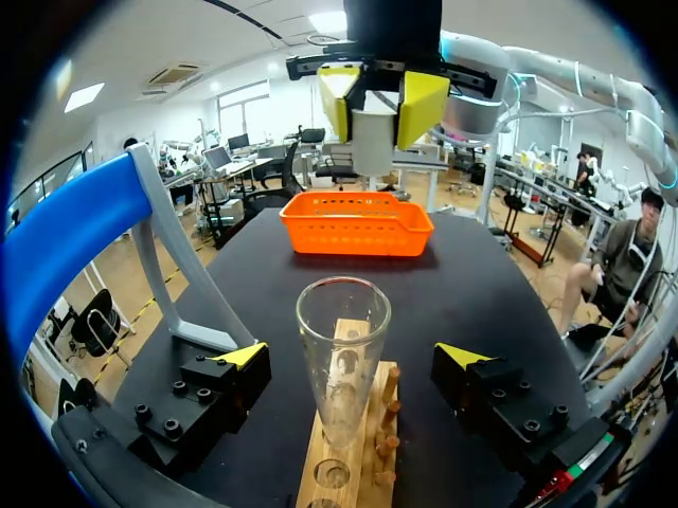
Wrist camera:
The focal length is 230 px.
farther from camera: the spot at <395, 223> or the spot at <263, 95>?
The spot at <263, 95>.
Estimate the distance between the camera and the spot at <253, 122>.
About 445.6 centimetres.
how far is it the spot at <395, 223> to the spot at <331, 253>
About 14.3 centimetres.
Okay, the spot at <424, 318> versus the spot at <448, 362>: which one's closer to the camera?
The spot at <448, 362>.
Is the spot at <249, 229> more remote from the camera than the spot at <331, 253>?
Yep.
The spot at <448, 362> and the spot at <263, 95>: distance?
About 614.8 centimetres.
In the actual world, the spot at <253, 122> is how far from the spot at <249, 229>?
About 566.7 centimetres.
